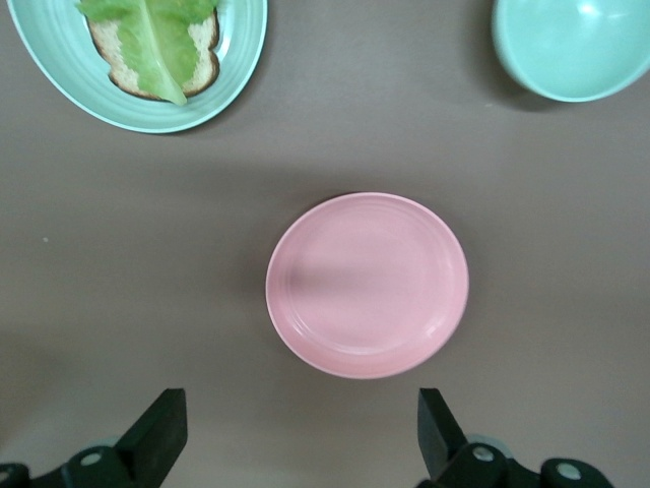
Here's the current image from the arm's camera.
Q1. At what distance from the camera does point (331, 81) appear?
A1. About 34.7 centimeters

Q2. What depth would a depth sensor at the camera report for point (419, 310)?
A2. About 40.8 centimeters

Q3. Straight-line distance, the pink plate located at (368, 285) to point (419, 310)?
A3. About 6.1 centimeters

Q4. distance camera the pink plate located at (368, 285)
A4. About 40.4 centimeters

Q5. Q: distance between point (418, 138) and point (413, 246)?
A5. About 10.3 centimeters

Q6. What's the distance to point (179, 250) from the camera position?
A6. About 39.2 centimeters

